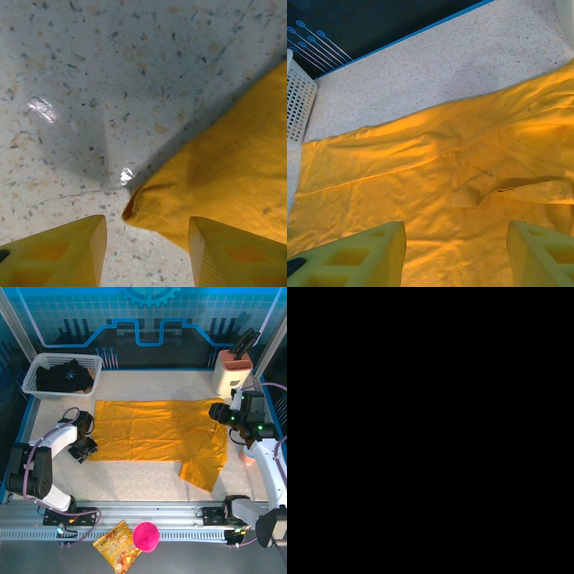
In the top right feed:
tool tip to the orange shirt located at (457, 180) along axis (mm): 224
